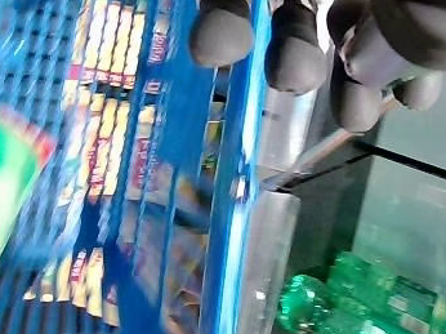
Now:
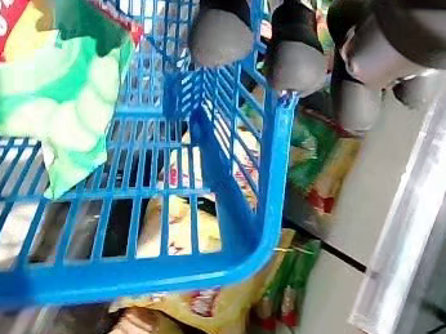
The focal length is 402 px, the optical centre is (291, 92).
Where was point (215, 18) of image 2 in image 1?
moved
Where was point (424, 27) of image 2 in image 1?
on the gripper
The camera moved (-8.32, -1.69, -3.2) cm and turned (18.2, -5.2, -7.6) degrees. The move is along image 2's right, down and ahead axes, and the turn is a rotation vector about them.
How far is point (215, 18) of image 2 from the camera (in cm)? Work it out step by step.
Match in image 1: it moved, so can't triangulate
Depth: about 10.9 cm
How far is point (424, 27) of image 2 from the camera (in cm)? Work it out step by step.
Match in image 1: it moves with the camera, so can't triangulate
Depth: about 7.2 cm
